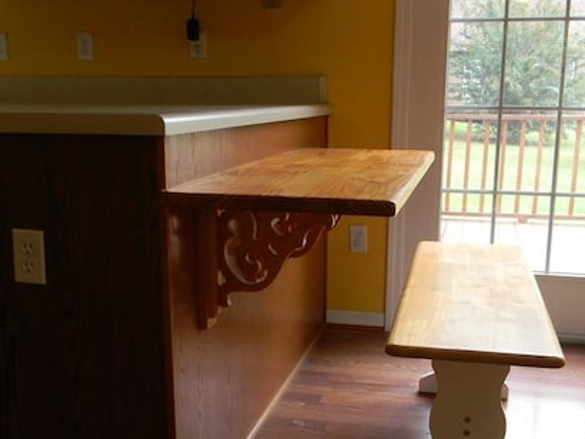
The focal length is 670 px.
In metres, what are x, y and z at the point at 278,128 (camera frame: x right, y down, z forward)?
(-0.04, -0.27, 2.04)

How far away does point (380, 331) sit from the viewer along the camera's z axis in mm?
2726

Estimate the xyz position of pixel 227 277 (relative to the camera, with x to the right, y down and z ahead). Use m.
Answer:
(-0.14, 0.13, 1.48)

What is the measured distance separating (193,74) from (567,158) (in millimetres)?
1508

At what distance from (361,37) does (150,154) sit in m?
1.53

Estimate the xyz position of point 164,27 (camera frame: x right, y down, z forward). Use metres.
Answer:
(-0.51, -0.77, 2.75)

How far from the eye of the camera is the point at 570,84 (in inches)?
98.2

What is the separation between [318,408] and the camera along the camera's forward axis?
80.6 inches

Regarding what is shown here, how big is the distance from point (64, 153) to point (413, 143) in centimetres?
159

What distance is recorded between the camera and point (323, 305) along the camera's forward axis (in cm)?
276

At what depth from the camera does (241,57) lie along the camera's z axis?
8.86 ft

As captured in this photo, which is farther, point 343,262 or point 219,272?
point 343,262

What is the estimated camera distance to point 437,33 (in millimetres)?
2532

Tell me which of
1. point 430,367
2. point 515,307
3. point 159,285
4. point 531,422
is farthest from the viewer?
point 430,367

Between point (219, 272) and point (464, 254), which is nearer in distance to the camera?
point (219, 272)

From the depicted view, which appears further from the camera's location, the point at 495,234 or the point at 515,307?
the point at 495,234

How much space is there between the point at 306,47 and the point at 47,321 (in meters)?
1.62

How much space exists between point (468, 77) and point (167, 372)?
1752 millimetres

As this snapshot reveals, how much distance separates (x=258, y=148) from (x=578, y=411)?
1.26 metres

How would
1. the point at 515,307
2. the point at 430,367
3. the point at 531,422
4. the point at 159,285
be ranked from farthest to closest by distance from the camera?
the point at 430,367 → the point at 531,422 → the point at 515,307 → the point at 159,285

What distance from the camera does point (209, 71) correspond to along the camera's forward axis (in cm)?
273

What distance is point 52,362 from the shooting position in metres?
1.41

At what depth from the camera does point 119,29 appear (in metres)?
2.79
